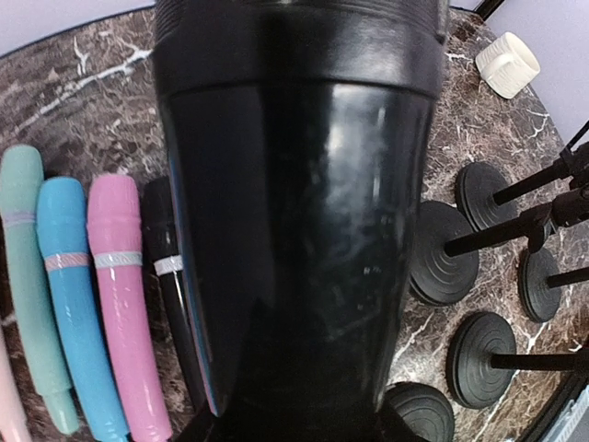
- So how far away from us is the microphone at (294, 184) in this picture (centimeters)?
- 4.3 centimeters
- Farther one, the spot at pixel (179, 389) or the spot at pixel (519, 176)?
- the spot at pixel (519, 176)
- How far is the spot at pixel (497, 14) from where the picture was taken (centimeters)?
- 56.2 centimeters
